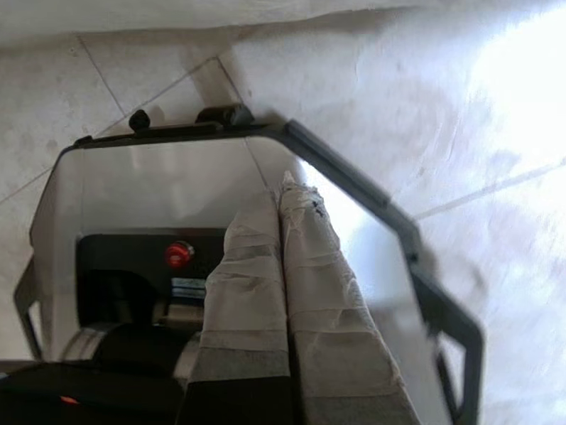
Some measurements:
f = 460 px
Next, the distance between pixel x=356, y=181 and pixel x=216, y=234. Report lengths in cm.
14.5
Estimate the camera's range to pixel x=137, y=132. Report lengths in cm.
49.0
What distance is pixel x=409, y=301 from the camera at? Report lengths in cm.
43.9
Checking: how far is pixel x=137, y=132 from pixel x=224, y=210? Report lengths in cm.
14.4
